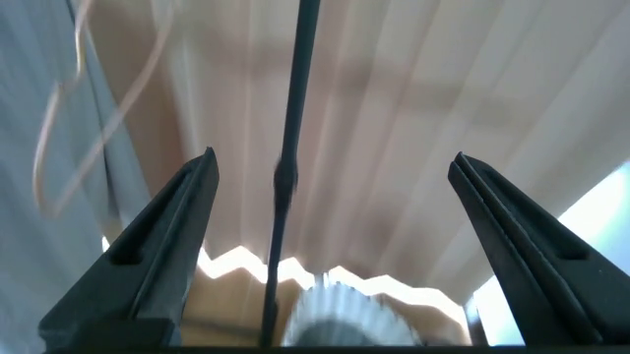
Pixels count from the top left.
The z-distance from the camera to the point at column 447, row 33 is 56.2 cm.
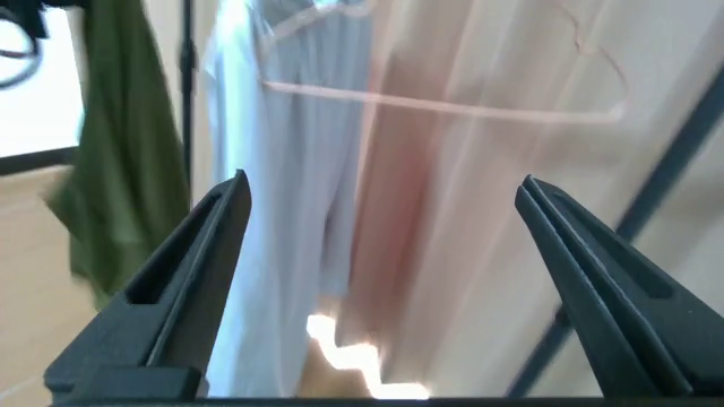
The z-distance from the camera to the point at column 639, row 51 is 48.3 cm.
